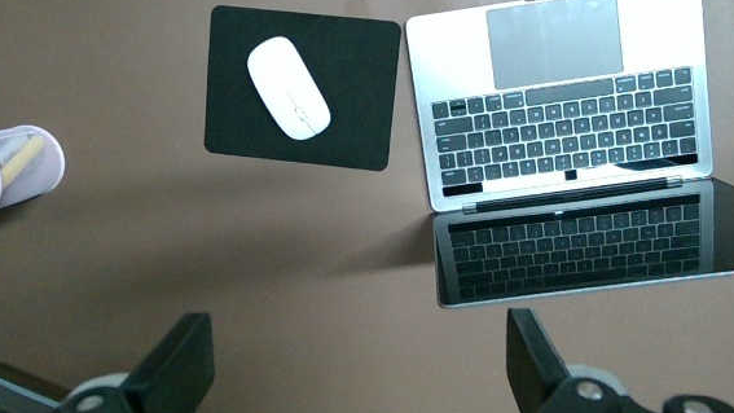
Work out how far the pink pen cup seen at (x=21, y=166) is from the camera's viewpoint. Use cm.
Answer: 51.9 cm
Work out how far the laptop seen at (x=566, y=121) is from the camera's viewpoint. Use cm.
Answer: 52.9 cm
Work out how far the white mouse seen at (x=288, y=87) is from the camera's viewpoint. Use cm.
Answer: 52.0 cm
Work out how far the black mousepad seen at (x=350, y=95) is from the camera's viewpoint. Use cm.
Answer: 54.1 cm
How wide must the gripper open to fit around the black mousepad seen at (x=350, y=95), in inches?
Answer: 8.1 in
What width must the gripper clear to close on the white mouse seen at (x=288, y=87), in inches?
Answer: 2.3 in
